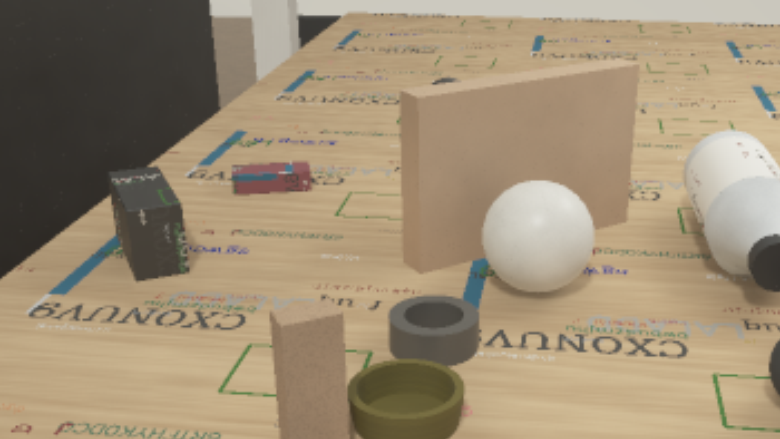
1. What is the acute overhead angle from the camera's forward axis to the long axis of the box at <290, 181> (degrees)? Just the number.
83
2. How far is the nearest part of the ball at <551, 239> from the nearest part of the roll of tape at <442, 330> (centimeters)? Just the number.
4.1
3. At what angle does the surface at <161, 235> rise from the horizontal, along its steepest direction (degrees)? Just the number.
90
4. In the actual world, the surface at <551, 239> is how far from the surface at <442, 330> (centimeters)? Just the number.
9.1
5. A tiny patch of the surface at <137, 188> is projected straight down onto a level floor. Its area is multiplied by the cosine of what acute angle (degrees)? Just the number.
0
